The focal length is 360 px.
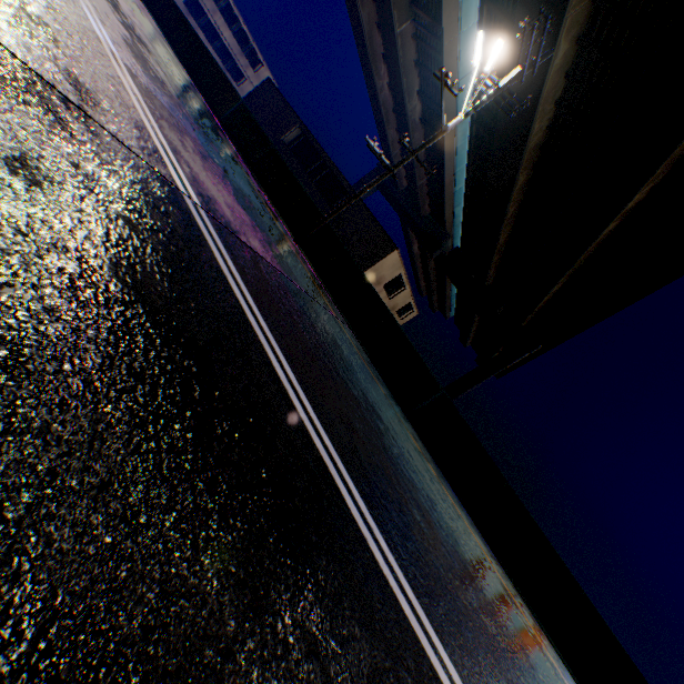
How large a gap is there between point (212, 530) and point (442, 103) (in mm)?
12219

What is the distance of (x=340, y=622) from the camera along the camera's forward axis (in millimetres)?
1948

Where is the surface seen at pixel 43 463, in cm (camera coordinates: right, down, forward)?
(-93, 38, 110)

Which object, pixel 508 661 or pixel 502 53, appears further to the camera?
pixel 502 53

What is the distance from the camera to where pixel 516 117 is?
20.4 metres

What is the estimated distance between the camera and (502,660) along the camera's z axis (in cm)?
425

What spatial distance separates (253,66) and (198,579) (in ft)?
207

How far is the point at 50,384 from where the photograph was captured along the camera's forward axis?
127cm

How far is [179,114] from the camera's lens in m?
7.15

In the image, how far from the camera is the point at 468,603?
4390mm

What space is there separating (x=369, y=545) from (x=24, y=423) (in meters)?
2.53

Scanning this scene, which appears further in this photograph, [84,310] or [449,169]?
[449,169]

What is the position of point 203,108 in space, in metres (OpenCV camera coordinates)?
(-4.97, -8.40, 12.57)

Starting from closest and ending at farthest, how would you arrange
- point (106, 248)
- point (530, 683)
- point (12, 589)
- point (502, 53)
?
point (12, 589) < point (106, 248) < point (530, 683) < point (502, 53)

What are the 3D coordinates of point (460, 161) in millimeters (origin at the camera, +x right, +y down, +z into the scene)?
(11701, -17959, 35202)

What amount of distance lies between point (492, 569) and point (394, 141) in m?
43.8

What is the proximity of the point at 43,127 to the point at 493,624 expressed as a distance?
7058mm

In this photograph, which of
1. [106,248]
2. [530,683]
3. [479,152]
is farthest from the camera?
[479,152]

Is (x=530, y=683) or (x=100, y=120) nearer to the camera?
(x=100, y=120)

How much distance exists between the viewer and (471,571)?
5.66 meters

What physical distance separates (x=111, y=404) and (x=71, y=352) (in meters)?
0.26

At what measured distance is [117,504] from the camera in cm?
123

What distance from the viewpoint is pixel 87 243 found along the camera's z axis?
1945 mm
